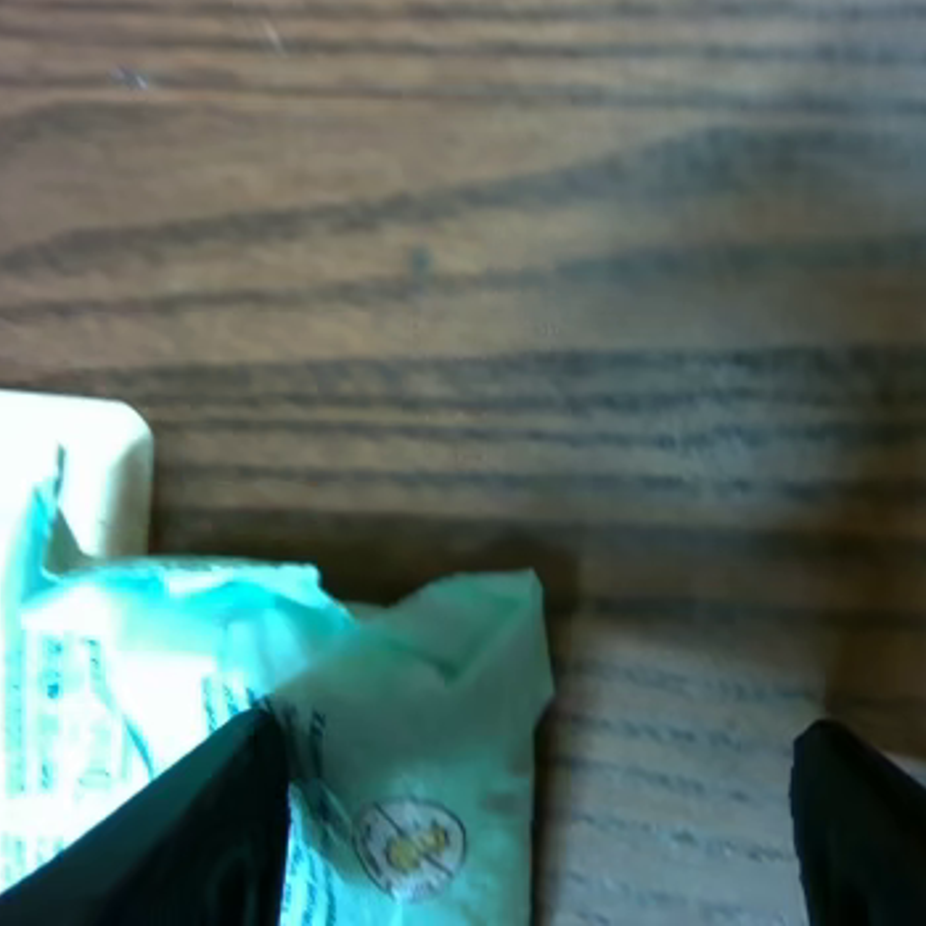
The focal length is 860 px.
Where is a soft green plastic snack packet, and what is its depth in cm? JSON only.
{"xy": [403, 689], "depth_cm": 8.9}
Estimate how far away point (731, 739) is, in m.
0.109
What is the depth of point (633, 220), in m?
0.104
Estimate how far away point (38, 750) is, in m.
0.107
